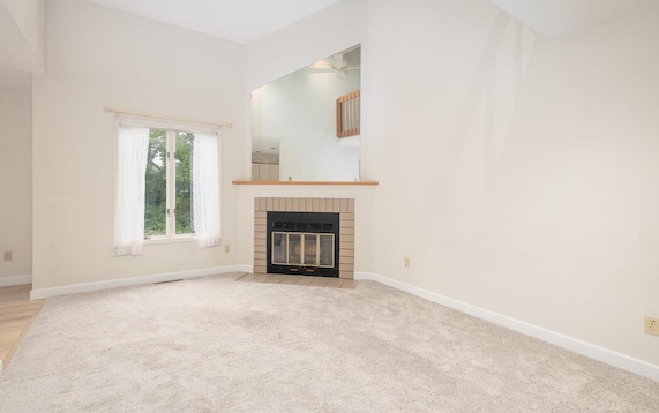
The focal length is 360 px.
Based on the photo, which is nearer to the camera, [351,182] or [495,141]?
[495,141]

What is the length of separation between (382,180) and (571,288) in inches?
85.8

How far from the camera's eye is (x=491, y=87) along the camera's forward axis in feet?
9.73

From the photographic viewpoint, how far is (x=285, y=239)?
4.71 metres

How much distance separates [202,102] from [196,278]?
7.47 ft

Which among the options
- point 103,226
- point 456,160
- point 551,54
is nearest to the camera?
point 551,54

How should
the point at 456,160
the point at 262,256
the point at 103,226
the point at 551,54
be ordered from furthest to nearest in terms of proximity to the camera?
the point at 262,256
the point at 103,226
the point at 456,160
the point at 551,54

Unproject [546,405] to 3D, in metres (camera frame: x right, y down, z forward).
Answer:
(1.08, 1.00, 1.83)

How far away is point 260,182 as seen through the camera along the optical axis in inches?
186

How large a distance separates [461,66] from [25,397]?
3822 millimetres

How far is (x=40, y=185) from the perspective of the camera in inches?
143

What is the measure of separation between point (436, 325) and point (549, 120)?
1.76 meters

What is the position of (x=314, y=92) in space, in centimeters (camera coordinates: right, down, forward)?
(-31, -227, 707)

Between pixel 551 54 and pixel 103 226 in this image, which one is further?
pixel 103 226

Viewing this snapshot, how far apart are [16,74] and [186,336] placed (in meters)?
3.32

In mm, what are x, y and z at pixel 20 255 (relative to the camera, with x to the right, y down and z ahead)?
(-3759, 594, 4246)

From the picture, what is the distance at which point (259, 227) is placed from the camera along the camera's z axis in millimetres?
4784

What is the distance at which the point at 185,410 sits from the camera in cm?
174

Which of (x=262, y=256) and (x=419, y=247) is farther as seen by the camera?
(x=262, y=256)

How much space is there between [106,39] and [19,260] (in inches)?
112

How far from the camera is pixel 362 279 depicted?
4.39m

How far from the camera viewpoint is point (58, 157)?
12.1 ft

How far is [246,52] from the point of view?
195 inches
